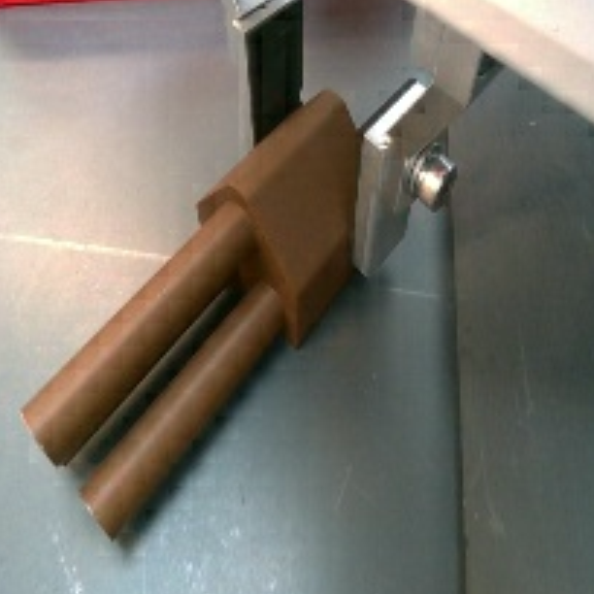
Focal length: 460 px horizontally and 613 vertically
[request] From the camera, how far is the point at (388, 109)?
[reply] About 4.3 in
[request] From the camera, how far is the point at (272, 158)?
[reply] About 4.7 in
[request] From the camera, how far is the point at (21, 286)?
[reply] About 5.8 in
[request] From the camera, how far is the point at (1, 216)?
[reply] About 6.4 in
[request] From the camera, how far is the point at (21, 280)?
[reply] About 5.9 in
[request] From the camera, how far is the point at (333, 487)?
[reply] About 4.6 in
